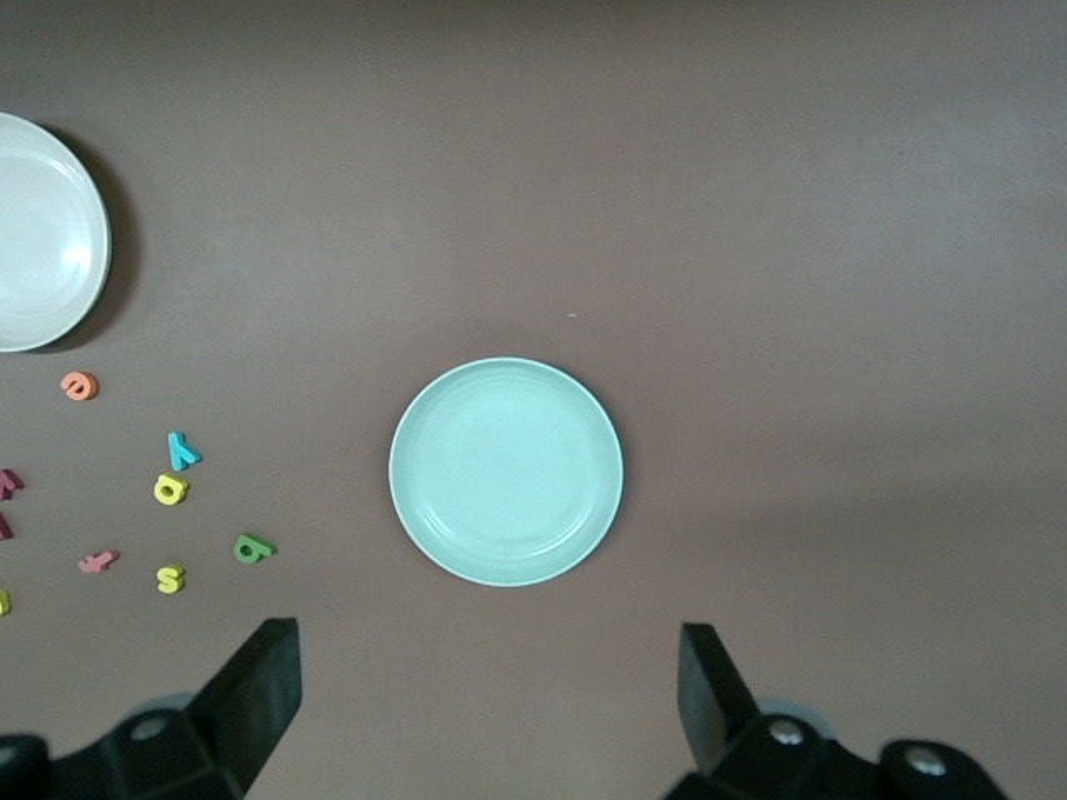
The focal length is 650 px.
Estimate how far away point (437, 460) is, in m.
0.568
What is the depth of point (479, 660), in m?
0.598
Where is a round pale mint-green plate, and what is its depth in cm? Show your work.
Pixel: (505, 459)
Opposite edges: (390, 472), (622, 472)
Size in pixels = 622 - 390 = 232 px
Real size ≈ 19.8 cm
Depth = focal length * real size / size in pixels = 650 * 19.8 / 232 = 55.5 cm
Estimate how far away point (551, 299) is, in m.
0.552
